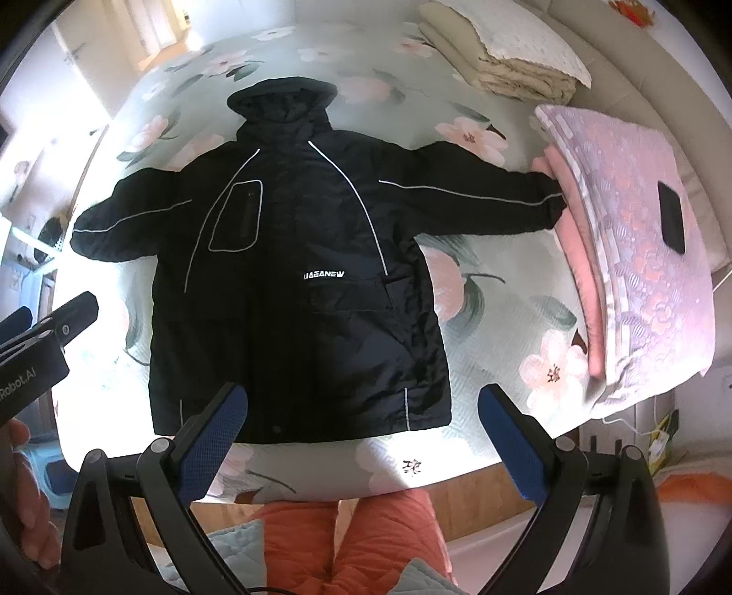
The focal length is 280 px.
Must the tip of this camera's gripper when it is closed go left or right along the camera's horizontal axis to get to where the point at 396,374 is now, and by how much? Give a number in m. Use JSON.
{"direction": "right", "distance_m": 0.052}

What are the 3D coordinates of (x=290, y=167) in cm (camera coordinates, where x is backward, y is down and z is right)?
(-53.7, -29.6, -15.8)

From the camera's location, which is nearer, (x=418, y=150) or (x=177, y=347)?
(x=177, y=347)

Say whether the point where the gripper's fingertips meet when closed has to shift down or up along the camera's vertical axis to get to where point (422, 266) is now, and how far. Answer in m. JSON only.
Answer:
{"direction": "up", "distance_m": 0.108}

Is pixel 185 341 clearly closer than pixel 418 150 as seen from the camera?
Yes

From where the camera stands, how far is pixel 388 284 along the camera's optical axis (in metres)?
0.487

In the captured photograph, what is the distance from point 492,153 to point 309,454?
32.30 inches

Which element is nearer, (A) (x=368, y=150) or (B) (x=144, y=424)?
(B) (x=144, y=424)

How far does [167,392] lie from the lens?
0.410m

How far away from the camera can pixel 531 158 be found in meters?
0.640

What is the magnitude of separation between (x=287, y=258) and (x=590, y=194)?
65.0cm

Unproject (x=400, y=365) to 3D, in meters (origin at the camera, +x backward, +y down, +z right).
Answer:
(-0.462, 0.097, 0.060)

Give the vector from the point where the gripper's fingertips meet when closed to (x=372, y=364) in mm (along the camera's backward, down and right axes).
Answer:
(-332, 59, 12)

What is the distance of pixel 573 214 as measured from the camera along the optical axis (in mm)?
504

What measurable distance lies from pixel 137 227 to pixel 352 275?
501 mm

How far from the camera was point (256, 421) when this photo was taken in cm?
42.3

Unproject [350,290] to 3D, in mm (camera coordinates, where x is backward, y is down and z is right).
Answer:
(-485, -27, -24)

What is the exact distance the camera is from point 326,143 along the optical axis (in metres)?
0.551

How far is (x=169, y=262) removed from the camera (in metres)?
0.463

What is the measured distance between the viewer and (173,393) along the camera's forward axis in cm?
41.2

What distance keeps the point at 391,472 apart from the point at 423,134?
2.482ft

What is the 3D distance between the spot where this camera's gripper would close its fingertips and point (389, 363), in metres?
0.341

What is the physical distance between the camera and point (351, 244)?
0.505 m

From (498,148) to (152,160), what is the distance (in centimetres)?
97.4

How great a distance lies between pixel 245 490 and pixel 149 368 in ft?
0.960
